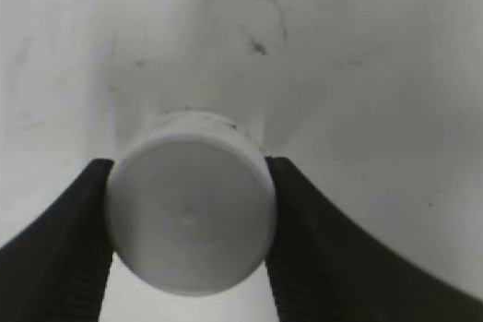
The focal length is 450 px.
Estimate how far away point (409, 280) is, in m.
0.068
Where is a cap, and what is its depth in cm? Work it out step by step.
Position in the image: (191, 214)
Edge pixels: (132, 145), (255, 269)
Apparent size = sqrt((255 - 132)^2 + (269 - 145)^2) = 175 px
Real size ≈ 3.6 cm
Distance from the camera = focal length * real size / apparent size = 450 * 3.6 / 175 = 9.3 cm
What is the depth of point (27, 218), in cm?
14.6
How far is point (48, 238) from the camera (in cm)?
8.1
